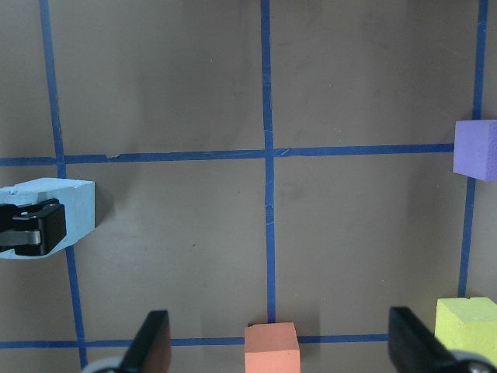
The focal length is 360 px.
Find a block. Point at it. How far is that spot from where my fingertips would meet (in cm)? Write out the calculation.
Where the fingertips would meet: at (276, 316), depth: about 16.0 cm
Block: at (272, 345), depth: about 40.6 cm
Ahead = object depth - fingertip depth = 40.6 - 16.0 = 24.6 cm
Right of the fingertips: about 1.3 cm
Down from the fingertips: about 12.1 cm
Straight-line distance = sqrt(ahead^2 + right^2 + down^2) = sqrt(24.6^2 + 1.3^2 + 12.1^2) = 27.4 cm
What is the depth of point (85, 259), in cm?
44.3
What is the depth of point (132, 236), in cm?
43.7
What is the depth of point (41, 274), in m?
0.45
